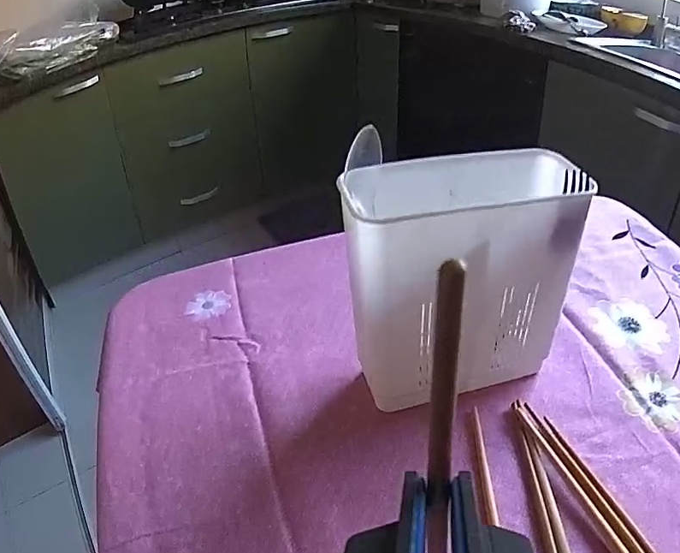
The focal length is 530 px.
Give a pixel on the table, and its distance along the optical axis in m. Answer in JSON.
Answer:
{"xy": [236, 416], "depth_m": 0.366}

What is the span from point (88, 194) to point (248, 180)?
0.585 meters

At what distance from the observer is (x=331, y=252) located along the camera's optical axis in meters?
0.522

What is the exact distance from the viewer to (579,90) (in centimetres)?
102.0

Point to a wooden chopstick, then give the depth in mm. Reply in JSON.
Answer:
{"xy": [446, 382], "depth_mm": 108}

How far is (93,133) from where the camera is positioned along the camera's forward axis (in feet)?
4.954

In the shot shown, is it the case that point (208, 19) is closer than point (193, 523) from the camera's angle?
No

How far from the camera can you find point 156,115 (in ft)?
5.226

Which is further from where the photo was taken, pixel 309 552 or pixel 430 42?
pixel 430 42

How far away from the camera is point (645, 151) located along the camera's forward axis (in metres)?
0.916

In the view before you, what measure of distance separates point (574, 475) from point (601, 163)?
3.065 feet

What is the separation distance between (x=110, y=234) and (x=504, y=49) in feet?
4.479

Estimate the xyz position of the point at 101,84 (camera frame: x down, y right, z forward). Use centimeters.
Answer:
(-60.9, -75.3, 144.2)

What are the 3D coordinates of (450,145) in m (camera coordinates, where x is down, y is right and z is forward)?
(-0.399, 0.316, 1.521)

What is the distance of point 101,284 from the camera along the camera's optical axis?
179.2cm

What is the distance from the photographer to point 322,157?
199.3 centimetres

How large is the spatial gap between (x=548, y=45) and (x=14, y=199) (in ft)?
5.205

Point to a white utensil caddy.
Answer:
[476, 290]

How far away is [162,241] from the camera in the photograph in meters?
1.848

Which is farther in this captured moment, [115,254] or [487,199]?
[115,254]
